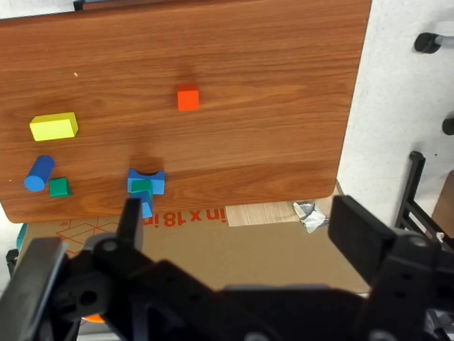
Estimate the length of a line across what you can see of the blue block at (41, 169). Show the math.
True span ~ 6.3 cm
Edges: (30, 190), (49, 156)
Apparent span = sqrt((49 - 30)**2 + (190 - 156)**2) = 39 px
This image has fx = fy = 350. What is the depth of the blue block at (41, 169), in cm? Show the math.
Distance from the camera = focal length * true span / apparent span = 350 * 6.3 / 39 = 56.5 cm
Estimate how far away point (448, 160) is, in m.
1.463
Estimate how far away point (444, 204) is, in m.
1.560
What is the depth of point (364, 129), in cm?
137.1
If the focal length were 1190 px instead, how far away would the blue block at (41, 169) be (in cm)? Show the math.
Distance from the camera = focal length * true span / apparent span = 1190 * 6.3 / 39 = 192.2 cm
